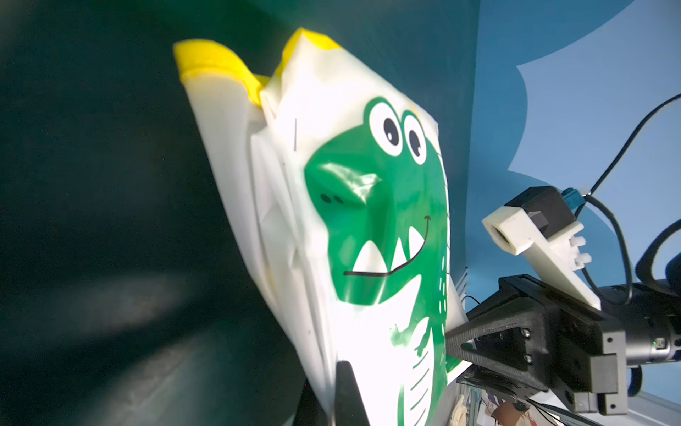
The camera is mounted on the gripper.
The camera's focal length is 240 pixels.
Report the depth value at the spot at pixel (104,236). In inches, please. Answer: 3.2
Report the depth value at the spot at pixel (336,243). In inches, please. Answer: 3.4
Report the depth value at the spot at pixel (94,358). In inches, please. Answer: 3.3
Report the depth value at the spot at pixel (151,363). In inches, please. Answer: 3.8
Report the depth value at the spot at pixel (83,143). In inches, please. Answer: 3.0
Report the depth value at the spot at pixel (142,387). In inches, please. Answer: 3.7
